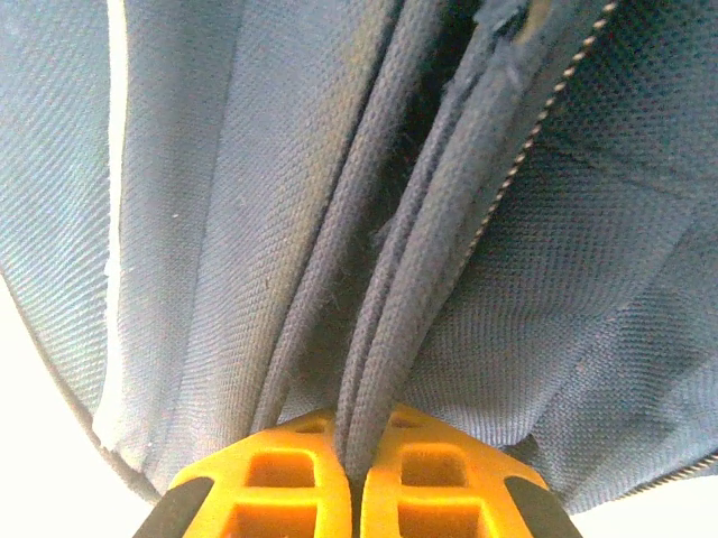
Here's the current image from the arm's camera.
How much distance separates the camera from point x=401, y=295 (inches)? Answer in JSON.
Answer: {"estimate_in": 2.4}
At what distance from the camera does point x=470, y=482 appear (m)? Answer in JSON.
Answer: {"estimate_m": 0.062}
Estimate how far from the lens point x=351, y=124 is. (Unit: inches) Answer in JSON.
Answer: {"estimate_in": 2.5}
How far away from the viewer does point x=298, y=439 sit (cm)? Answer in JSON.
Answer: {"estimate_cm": 7.5}
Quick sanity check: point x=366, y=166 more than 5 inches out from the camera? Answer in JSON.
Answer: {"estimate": false}
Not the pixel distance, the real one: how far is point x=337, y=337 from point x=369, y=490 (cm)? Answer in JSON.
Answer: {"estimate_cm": 2.8}
